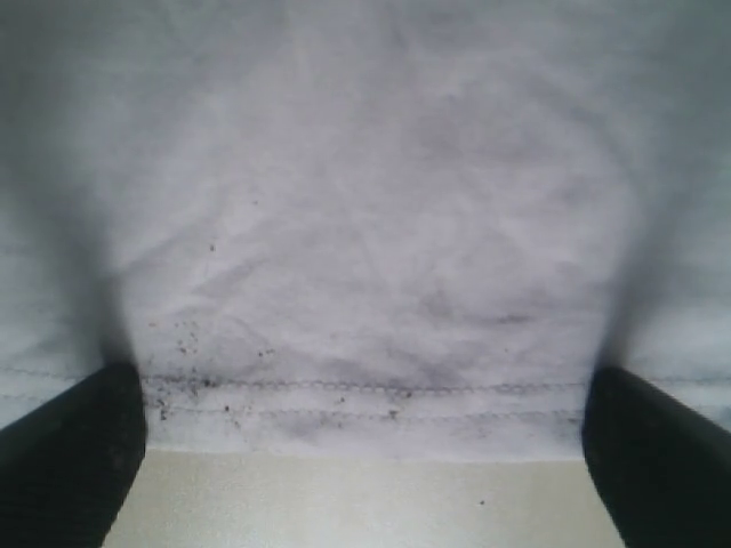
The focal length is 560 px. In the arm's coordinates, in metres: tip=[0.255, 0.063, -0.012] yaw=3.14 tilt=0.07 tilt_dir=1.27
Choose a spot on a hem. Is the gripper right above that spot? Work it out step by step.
Hem: at (377, 394)
Where the gripper would land: (371, 409)
Gap right in the picture ≈ 0.001 m
Gap up in the picture ≈ 0.005 m
Picture right, in the arm's axes = (cos(yaw), sin(yaw)) = (cos(3.14), sin(3.14)) = (-1.000, 0.002)
Picture up, in the arm's axes = (-sin(yaw), cos(yaw)) = (-0.002, -1.000)
Move = gap right × picture right + gap up × picture up = 0.001 × (-1.000, 0.002) + 0.005 × (-0.002, -1.000) = (-0.001, -0.005) m
Goal = tip + move = (0.255, 0.063) + (-0.001, -0.005) = (0.254, 0.058) m
Distance to move = √((-0.001)² + (-0.005)²) = 0.005 m
Lined up (within 0.02 m)? 0.005 < 0.02, so yes
